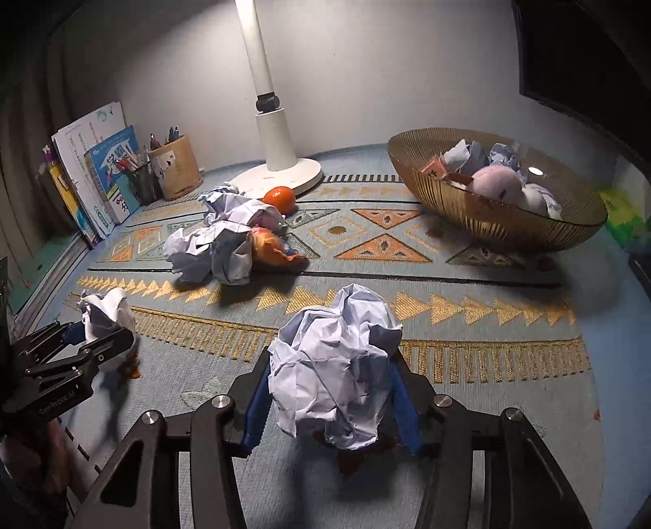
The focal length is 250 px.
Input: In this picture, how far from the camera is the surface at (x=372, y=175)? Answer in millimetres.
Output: 343
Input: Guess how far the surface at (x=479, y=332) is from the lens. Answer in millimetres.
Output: 152
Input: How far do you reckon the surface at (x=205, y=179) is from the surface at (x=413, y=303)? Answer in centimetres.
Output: 50.8
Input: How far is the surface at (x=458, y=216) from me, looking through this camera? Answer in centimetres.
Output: 17.5
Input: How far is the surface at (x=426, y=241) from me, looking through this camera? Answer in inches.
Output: 8.9
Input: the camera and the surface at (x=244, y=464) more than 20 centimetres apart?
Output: No
